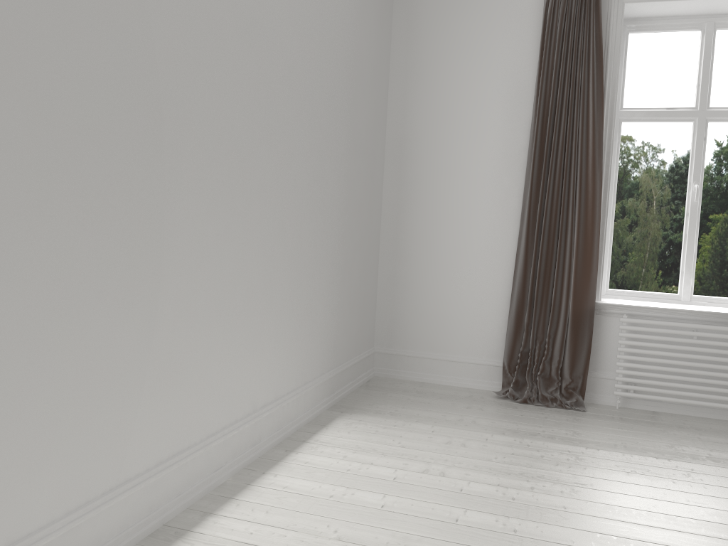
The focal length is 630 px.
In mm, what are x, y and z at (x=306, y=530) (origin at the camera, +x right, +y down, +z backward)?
(-202, 897, -2194)

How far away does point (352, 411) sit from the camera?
145 inches

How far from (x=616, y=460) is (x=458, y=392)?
4.39 ft

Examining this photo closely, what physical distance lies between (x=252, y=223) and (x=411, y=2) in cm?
257

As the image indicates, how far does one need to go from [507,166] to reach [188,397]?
2.82 meters

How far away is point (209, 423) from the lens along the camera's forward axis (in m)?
2.47

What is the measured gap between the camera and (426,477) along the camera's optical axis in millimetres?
2740

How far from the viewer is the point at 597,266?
404 centimetres

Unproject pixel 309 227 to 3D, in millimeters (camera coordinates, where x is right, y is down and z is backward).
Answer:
(-285, -237, -3303)

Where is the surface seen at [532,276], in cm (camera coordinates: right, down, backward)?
(111, 3, -416)

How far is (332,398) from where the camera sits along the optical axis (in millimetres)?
3786

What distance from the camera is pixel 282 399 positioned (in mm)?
3108

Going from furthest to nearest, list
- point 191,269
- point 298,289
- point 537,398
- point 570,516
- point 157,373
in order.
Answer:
point 537,398, point 298,289, point 570,516, point 191,269, point 157,373

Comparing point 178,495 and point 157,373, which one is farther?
point 178,495

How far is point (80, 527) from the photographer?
1.81 m

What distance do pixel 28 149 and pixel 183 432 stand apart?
1169mm

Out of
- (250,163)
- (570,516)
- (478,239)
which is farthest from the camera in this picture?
(478,239)

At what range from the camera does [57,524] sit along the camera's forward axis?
1.72 metres

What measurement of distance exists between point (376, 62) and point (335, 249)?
138 cm

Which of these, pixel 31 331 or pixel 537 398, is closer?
pixel 31 331

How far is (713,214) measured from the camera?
4.25 meters

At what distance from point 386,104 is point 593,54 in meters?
1.40
